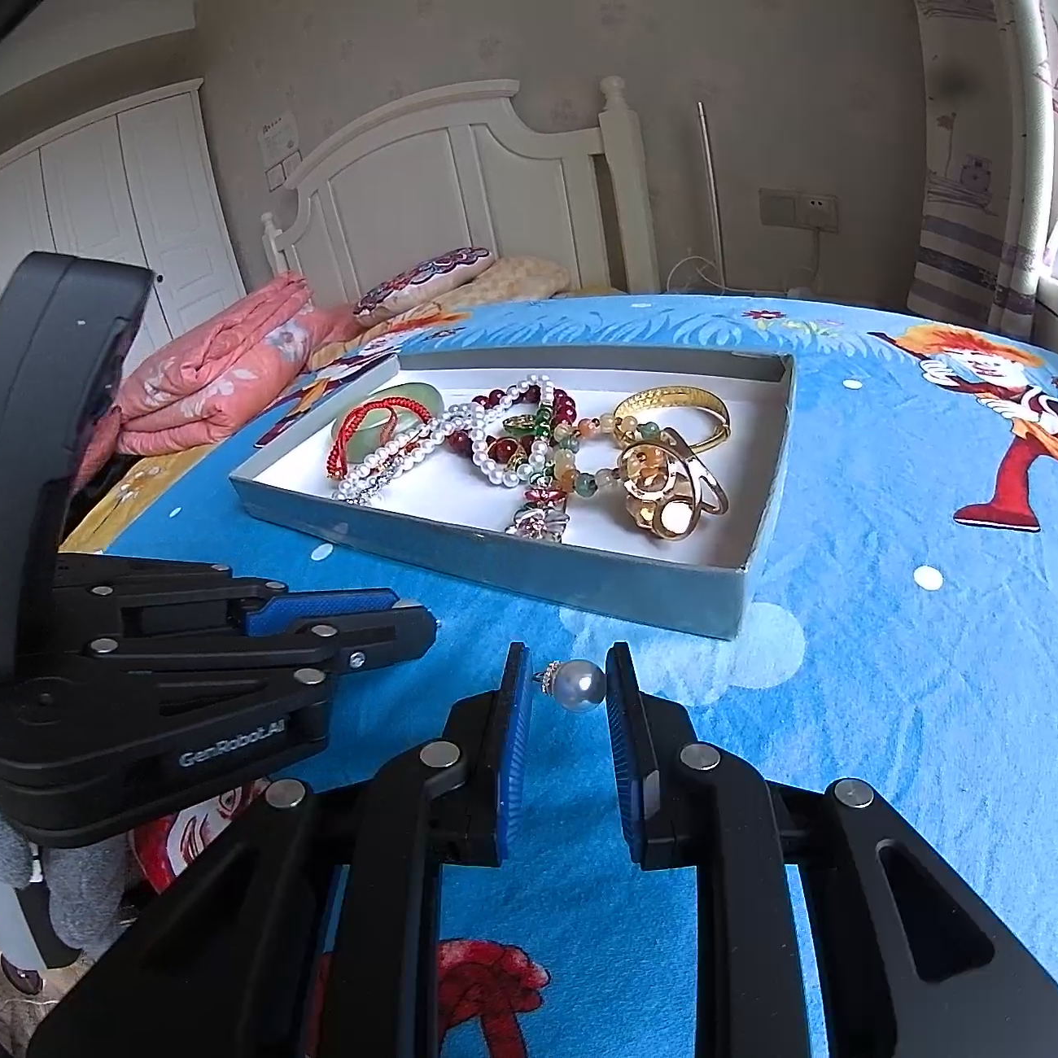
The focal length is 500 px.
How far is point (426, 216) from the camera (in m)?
1.210
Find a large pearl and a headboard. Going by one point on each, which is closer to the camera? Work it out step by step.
Large pearl: at (578, 688), depth ≈ 11.7 cm
Headboard: at (442, 170), depth ≈ 109.1 cm
Comparison: 11.7 < 109.1
Closer: large pearl
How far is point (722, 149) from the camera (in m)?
0.821
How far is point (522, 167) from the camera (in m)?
1.012
